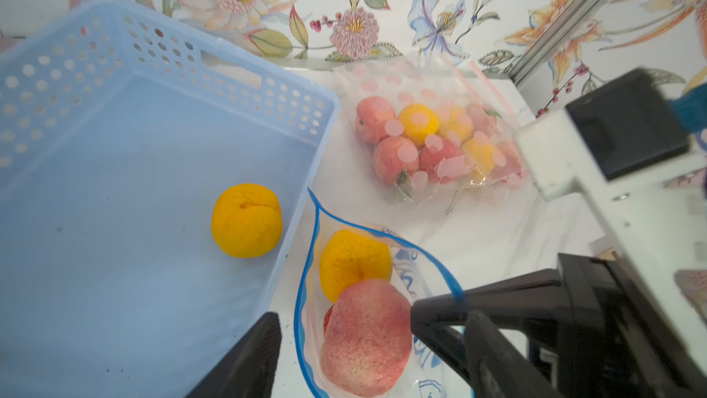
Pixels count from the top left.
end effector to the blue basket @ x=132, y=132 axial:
21.3 cm.
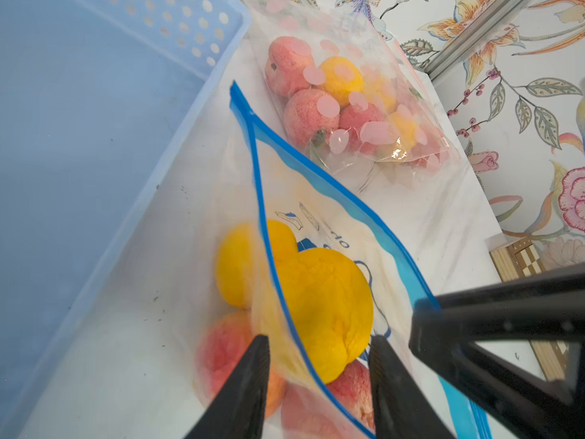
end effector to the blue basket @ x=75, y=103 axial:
15.3 cm.
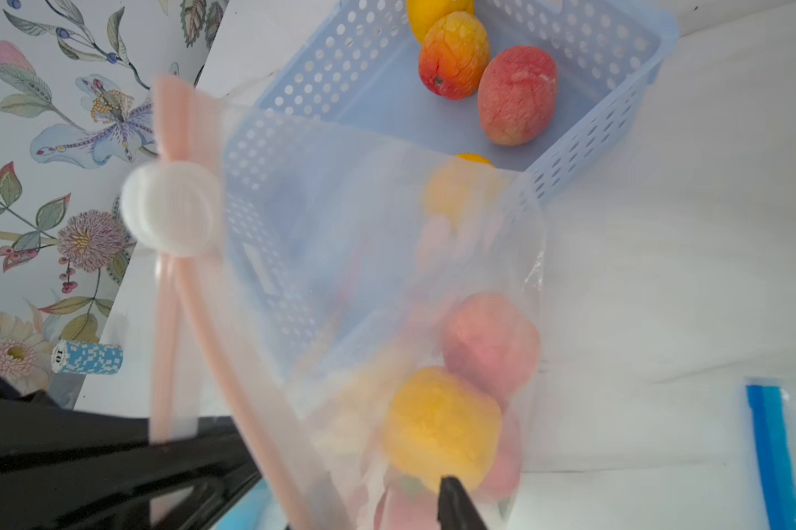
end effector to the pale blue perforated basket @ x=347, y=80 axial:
38.5 cm.
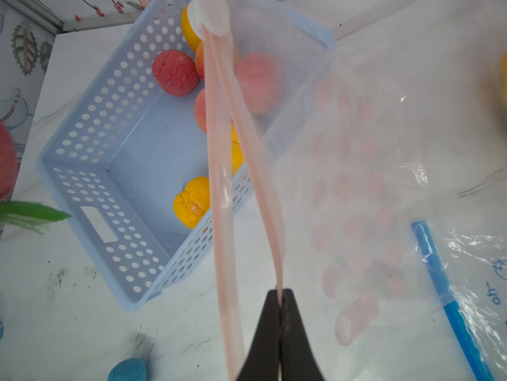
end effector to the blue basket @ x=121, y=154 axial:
27.0 cm.
